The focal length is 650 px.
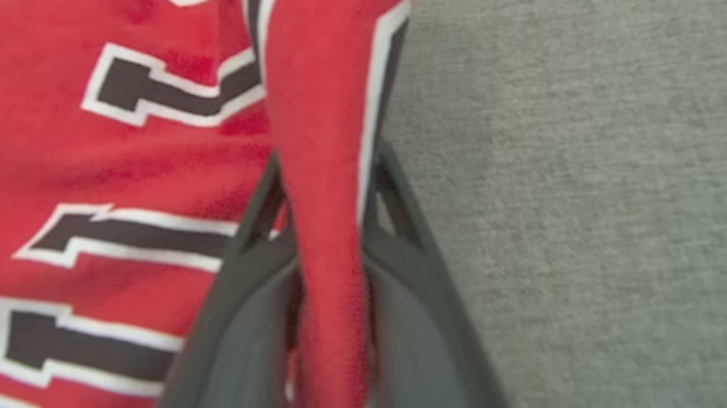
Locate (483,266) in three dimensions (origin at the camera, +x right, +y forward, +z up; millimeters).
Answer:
(21, 124, -11)

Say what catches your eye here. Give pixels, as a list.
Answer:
- garment (328, 66)

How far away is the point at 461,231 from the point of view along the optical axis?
127 mm

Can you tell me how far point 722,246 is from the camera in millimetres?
119

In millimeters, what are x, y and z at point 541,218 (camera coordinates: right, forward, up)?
(33, 125, -2)

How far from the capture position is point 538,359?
117 mm

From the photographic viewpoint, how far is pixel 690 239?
12.0 centimetres

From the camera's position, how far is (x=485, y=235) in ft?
0.413

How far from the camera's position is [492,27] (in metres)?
0.143

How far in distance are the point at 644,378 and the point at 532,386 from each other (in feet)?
0.058

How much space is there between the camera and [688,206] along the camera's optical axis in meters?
0.122

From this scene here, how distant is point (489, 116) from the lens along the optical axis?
135mm
